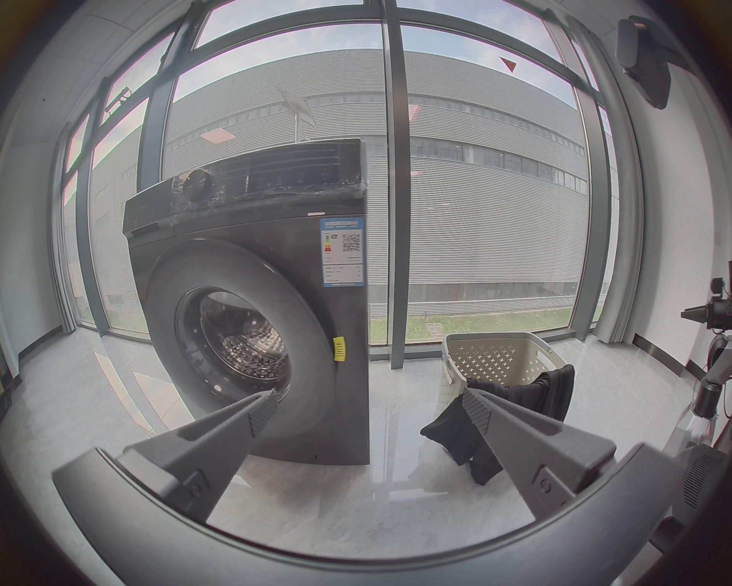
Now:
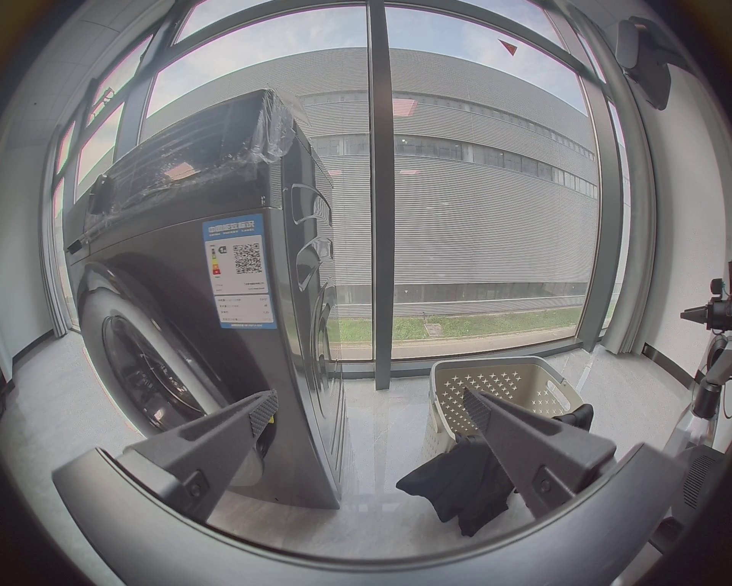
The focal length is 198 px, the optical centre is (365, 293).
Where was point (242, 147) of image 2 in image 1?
[355, 178]
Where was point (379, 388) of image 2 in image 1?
[394, 368]
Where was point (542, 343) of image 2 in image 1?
[537, 333]
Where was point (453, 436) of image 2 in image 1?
[465, 380]
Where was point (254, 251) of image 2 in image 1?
[356, 238]
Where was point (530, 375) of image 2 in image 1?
[523, 349]
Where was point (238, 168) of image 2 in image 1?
[352, 190]
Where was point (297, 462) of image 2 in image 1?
[351, 402]
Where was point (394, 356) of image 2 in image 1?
[405, 341]
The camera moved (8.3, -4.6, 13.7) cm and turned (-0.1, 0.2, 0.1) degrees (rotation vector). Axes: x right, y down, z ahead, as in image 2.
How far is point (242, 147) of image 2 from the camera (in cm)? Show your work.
Same point in image 1: (355, 178)
Lens distortion: too large to triangulate
Depth by eye ~ 12.3 cm
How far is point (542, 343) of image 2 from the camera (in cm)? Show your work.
Same point in image 1: (537, 333)
Lens distortion: too large to triangulate
Depth by eye ~ 98.5 cm
